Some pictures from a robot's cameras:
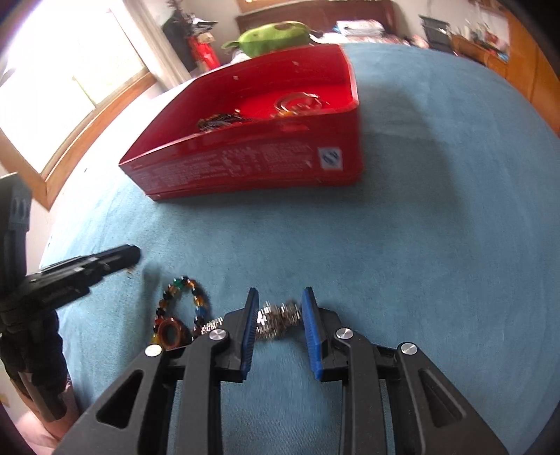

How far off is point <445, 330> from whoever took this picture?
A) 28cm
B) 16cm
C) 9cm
C
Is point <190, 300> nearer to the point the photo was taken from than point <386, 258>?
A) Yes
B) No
B
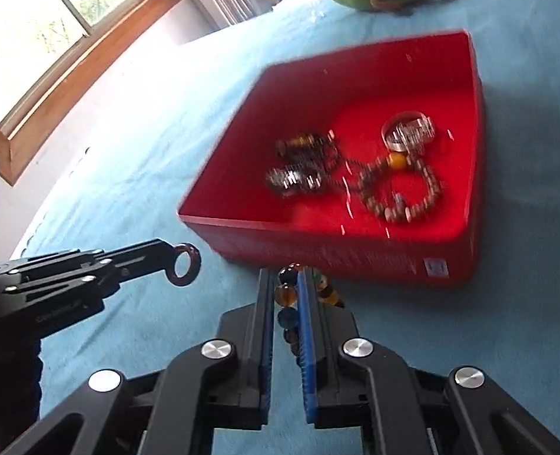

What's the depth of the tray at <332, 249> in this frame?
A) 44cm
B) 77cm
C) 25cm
C
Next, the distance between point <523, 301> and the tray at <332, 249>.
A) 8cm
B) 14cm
B
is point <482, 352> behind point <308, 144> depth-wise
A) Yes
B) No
B
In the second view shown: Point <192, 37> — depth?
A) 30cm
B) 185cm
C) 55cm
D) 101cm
B
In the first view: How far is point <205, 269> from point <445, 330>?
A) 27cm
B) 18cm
B
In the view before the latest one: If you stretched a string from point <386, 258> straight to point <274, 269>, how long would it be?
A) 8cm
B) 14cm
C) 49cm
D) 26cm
A
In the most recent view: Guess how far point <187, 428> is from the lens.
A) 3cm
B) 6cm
B
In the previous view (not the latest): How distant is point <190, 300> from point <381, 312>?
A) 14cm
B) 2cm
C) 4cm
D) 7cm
A
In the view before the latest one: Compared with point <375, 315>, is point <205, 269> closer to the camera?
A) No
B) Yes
A
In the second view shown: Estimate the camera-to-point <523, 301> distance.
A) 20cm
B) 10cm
A
